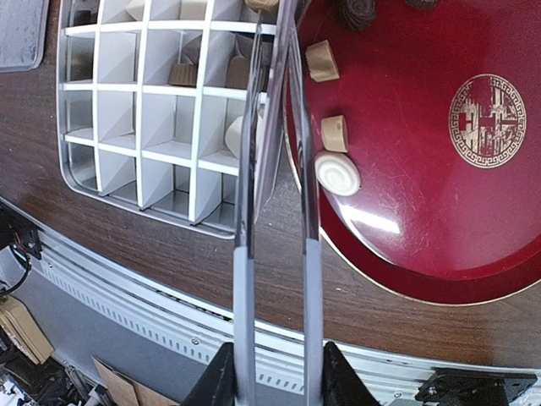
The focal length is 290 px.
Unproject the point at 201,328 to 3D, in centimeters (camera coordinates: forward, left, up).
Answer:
(32.1, 9.0, -15.6)

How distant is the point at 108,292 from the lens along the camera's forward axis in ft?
1.126

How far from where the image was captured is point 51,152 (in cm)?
27.5

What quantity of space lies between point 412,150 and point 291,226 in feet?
0.373

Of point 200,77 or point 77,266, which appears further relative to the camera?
point 77,266

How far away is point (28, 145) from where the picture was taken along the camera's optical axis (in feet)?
0.931

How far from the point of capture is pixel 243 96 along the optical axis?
0.154 metres

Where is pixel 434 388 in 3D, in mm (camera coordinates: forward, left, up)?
(281, -210, -247)

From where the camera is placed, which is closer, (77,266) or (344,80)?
(344,80)

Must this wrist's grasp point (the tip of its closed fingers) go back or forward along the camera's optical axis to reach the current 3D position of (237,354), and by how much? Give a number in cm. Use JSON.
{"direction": "back", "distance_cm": 1.8}

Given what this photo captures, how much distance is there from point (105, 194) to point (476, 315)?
1.225ft

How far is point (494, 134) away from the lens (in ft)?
0.545

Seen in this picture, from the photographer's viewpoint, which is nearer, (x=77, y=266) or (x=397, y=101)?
(x=397, y=101)

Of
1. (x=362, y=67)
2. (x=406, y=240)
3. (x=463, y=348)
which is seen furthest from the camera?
(x=463, y=348)

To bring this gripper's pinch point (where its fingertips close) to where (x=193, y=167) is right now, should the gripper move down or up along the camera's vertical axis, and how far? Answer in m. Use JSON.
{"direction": "up", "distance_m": 0.076}

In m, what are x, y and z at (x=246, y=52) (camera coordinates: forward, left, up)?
(0.177, 0.019, 0.100)

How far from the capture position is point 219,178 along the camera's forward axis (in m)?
0.219

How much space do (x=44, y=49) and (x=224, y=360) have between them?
14.35 inches

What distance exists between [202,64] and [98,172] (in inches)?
4.93

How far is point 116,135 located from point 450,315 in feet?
1.161

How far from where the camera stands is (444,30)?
0.148 metres

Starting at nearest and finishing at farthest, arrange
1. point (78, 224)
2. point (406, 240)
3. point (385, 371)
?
point (406, 240) < point (385, 371) < point (78, 224)

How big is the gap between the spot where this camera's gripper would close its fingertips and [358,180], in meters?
0.139

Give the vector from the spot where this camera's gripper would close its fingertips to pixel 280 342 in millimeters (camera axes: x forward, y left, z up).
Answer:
(207, -5, -105)

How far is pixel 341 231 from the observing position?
0.216 metres

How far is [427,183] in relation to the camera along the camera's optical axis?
0.638 feet

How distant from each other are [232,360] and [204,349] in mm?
302
